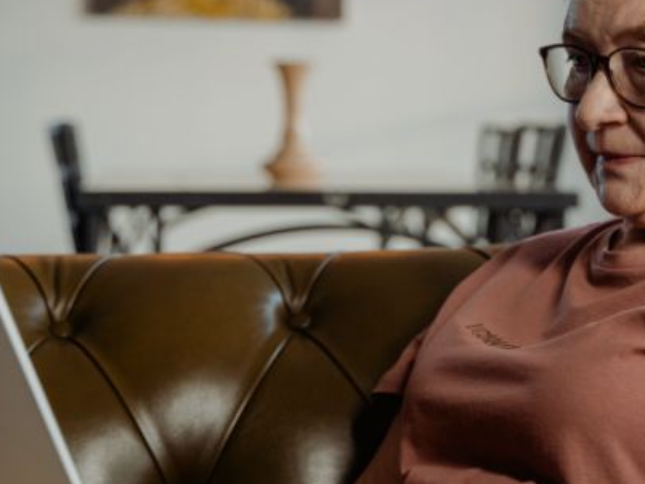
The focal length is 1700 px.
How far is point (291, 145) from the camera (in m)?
4.945
